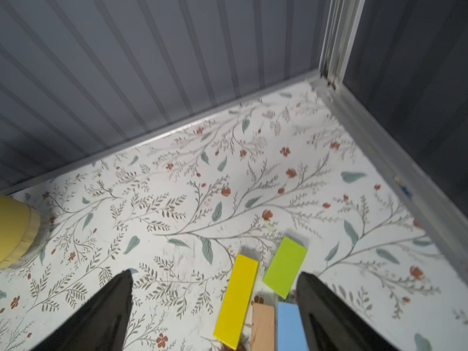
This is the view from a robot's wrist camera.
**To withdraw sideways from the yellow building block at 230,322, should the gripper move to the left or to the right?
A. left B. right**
A.

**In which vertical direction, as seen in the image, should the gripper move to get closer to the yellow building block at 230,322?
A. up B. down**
B.

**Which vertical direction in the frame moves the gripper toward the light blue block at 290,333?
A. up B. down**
B.

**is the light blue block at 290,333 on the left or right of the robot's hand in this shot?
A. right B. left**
A.

